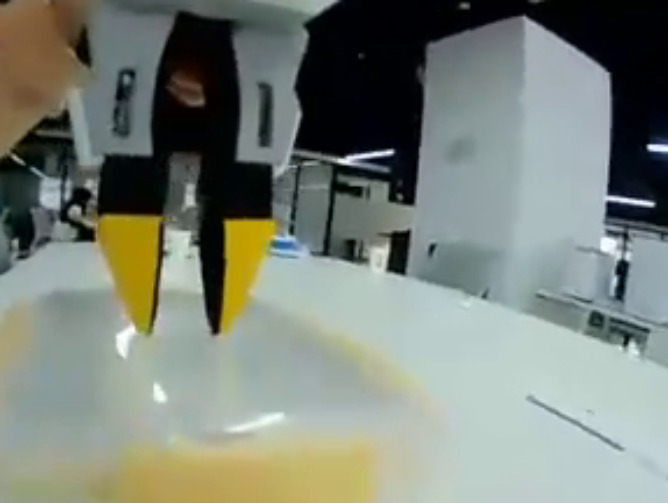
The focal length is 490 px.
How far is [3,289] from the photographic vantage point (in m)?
0.629

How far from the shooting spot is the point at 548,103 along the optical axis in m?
3.014

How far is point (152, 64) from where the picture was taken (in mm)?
159

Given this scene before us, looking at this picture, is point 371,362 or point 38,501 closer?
point 38,501

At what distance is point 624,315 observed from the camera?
2167 mm

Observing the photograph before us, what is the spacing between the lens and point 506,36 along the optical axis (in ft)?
9.964

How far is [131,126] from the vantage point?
0.516 feet

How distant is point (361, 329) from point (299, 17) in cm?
52.6

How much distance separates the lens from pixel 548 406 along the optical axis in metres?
0.431

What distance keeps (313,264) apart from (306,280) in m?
0.437

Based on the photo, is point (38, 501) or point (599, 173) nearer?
point (38, 501)

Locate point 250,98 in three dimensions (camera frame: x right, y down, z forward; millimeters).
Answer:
(-29, -60, 181)

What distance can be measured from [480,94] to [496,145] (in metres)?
0.434

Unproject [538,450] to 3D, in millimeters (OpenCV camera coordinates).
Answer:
(157, 134, 318)

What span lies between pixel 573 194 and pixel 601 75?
1.148 m

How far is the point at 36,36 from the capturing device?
0.183 meters

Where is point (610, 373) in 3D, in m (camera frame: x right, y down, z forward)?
(0.426, 0.151, 0.642)

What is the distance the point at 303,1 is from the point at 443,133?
3.656 metres

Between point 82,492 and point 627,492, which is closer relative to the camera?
point 82,492

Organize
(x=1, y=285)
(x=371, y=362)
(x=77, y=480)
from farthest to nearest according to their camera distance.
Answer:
(x=1, y=285), (x=371, y=362), (x=77, y=480)

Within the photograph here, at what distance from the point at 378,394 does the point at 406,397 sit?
0.024m

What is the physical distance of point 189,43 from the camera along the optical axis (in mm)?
178

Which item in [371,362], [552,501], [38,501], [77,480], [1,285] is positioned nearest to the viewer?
[38,501]
